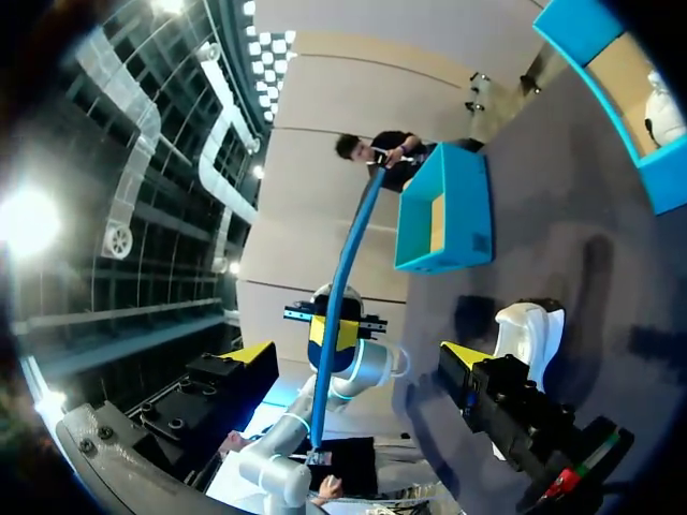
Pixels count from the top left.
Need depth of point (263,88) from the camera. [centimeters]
375.4 cm
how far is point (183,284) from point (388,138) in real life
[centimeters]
535.6 cm
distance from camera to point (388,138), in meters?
1.534 m
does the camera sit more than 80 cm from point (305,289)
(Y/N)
Y
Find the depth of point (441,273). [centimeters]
72.8 cm
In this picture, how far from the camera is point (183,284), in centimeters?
419.0 cm
